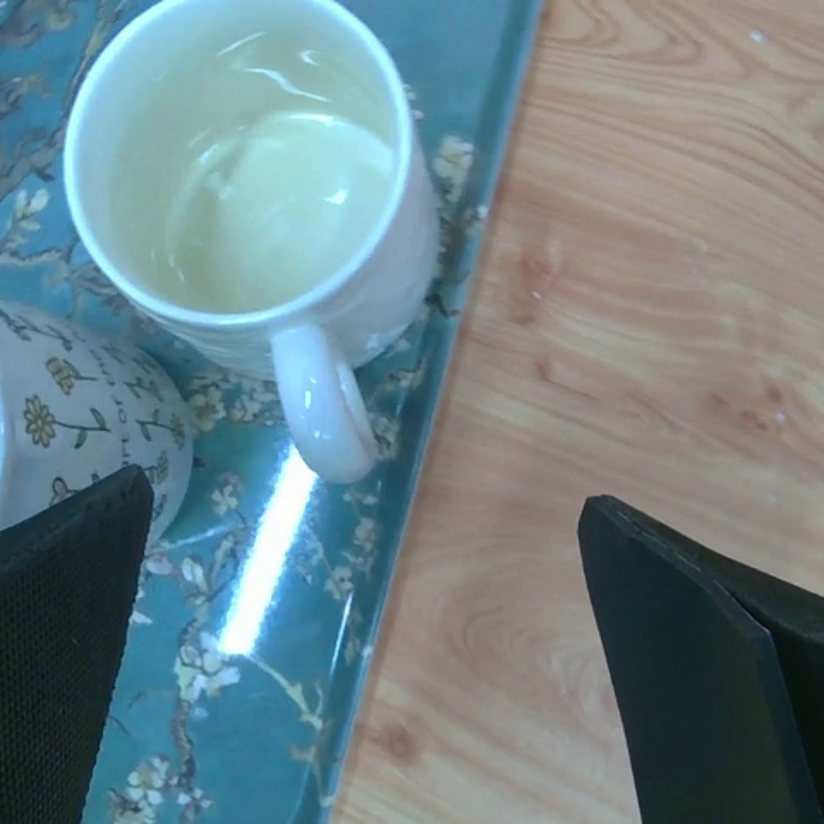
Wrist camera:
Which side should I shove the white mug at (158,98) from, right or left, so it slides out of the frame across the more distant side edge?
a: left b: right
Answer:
a
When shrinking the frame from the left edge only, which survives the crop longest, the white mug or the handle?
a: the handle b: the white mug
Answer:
a
